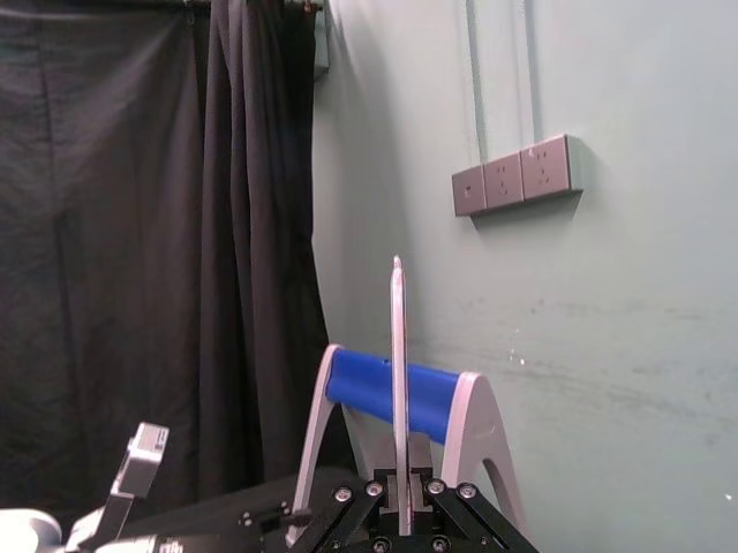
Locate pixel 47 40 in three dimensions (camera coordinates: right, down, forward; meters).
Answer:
(-0.839, -0.627, 1.161)

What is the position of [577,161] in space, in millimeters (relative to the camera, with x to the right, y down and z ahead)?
(315, -189, 700)

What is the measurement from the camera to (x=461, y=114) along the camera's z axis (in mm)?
921

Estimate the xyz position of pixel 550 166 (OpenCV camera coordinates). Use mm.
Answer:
(280, -186, 715)

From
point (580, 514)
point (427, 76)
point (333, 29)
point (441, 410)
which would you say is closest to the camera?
point (441, 410)

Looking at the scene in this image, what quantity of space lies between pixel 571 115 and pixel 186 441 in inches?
44.47

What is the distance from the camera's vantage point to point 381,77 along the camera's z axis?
1.152 metres

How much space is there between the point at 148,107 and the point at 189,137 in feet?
0.464

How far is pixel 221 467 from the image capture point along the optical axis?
1.083 metres

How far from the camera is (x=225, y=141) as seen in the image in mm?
1151

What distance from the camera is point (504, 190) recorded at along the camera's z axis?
0.799 metres

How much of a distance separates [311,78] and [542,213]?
2.647ft

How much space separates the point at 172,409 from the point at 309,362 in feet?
1.257

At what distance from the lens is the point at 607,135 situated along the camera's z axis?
26.41 inches

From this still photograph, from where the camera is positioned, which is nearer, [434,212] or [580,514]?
[580,514]

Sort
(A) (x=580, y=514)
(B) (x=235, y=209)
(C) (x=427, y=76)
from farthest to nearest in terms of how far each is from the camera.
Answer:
(B) (x=235, y=209) → (C) (x=427, y=76) → (A) (x=580, y=514)

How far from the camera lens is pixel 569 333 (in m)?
0.750

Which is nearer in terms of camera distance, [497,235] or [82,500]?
[497,235]

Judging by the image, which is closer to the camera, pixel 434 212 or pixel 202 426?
pixel 434 212

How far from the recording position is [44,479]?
1.129 meters

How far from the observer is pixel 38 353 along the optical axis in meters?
1.138

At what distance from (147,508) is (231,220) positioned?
766 millimetres

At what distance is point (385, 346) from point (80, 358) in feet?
2.593
